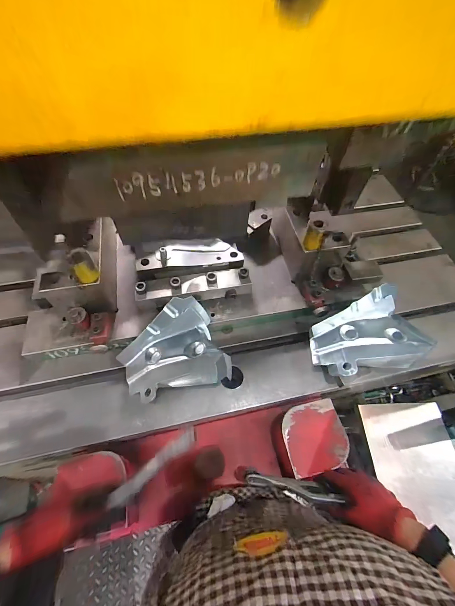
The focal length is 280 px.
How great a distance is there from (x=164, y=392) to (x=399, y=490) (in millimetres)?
645

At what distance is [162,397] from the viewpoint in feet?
1.851

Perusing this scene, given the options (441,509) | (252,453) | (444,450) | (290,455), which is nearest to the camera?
(290,455)

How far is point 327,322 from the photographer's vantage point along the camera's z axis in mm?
605

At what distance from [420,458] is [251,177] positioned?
2.668ft

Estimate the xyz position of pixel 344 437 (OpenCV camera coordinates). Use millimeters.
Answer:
(220, 253, 523)

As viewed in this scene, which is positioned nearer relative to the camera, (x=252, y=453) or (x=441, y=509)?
(x=252, y=453)

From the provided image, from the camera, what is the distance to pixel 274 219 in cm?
77.1

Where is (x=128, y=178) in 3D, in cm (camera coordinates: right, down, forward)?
(-12.6, -15.8, 35.1)

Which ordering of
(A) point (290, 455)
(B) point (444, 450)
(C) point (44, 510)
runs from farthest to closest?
(B) point (444, 450) > (A) point (290, 455) > (C) point (44, 510)

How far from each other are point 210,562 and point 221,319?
1.471ft

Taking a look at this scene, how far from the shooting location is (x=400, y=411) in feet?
2.580

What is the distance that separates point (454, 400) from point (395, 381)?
0.224 meters

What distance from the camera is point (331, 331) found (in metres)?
0.598

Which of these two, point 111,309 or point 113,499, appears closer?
point 113,499

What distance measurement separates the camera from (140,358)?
0.557 m

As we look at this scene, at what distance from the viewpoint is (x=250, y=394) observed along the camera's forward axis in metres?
0.587

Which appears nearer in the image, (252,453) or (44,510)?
(44,510)

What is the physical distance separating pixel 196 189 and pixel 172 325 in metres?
0.279

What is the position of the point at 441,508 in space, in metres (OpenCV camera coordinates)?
(0.519, 0.498, 0.671)

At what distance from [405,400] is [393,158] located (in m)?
1.134

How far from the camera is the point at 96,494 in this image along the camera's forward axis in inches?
15.25

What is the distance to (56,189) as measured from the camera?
0.891ft
